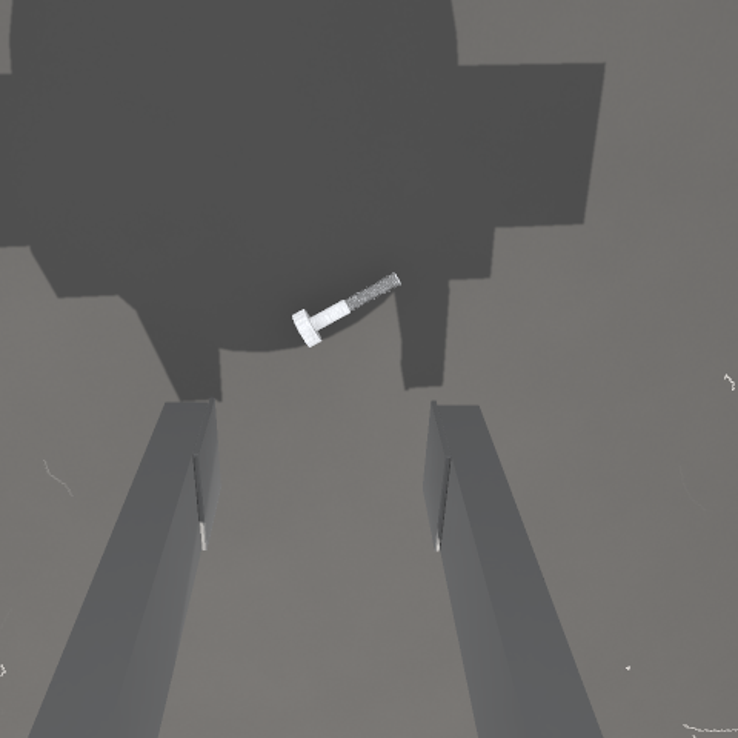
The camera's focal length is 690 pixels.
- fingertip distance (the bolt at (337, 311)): 0.027 m.
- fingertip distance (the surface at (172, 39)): 0.075 m.
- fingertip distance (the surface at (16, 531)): 0.073 m.
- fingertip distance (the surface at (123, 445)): 0.046 m.
